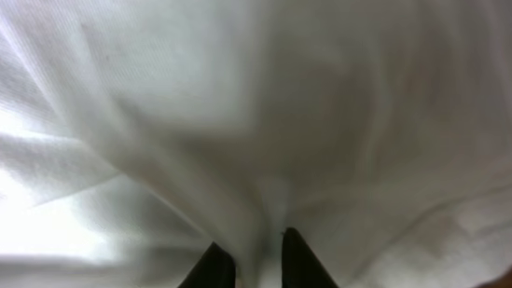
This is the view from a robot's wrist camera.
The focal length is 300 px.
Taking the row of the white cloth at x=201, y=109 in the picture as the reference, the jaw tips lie below it.
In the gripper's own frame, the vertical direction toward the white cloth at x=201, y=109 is up.
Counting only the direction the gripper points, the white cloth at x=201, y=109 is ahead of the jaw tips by 1.8 cm.
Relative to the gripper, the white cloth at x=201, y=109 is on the left.
